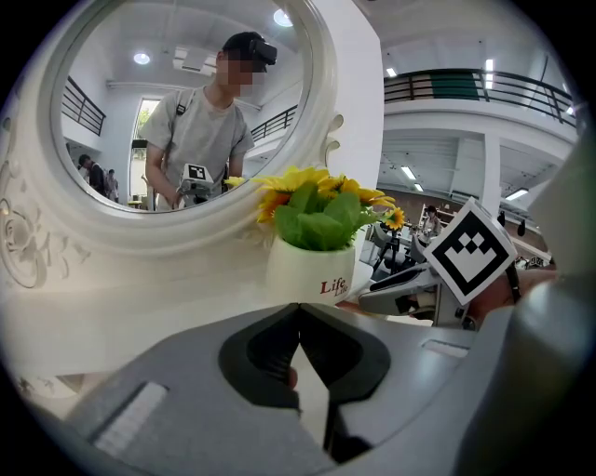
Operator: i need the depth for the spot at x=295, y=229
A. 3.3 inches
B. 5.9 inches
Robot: B
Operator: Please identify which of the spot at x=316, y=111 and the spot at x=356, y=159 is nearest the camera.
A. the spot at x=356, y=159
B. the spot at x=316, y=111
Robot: B
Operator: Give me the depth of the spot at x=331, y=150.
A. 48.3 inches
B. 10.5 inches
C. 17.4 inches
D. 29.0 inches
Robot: B
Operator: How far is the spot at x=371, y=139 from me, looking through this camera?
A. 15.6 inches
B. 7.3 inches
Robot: A
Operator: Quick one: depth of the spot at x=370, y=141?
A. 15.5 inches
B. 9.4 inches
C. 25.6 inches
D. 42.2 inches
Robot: A
